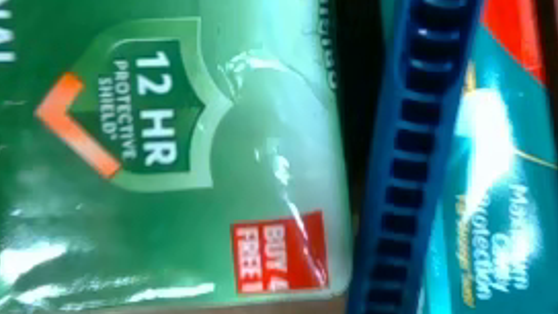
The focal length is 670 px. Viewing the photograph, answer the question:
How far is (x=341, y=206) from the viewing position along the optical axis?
0.304ft

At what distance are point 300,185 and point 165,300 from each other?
2.4 cm

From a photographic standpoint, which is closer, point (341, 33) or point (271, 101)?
point (271, 101)

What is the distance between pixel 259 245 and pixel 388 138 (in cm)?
2.2

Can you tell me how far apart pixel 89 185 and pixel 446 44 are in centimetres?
4.8

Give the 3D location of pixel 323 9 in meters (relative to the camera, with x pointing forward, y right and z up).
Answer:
(0.087, 0.006, 0.019)

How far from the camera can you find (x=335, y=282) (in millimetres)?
94

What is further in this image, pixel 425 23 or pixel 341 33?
pixel 341 33

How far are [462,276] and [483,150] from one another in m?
0.022

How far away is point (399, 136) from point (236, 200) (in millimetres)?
23

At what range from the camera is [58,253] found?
0.092 metres

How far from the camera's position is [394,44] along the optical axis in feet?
0.273

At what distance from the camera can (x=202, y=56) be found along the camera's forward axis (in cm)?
8.4

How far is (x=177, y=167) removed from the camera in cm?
8.7

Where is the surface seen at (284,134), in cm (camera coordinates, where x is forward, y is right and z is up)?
(8.7, 0.1, 0.3)

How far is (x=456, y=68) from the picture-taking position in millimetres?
84

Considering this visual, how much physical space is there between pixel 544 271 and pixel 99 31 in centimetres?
7.9

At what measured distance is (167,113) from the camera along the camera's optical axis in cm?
8.6

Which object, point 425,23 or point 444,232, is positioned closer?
point 425,23

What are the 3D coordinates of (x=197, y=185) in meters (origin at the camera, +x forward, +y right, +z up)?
(0.088, -0.010, -0.004)

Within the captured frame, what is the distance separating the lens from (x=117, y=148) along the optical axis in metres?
0.087
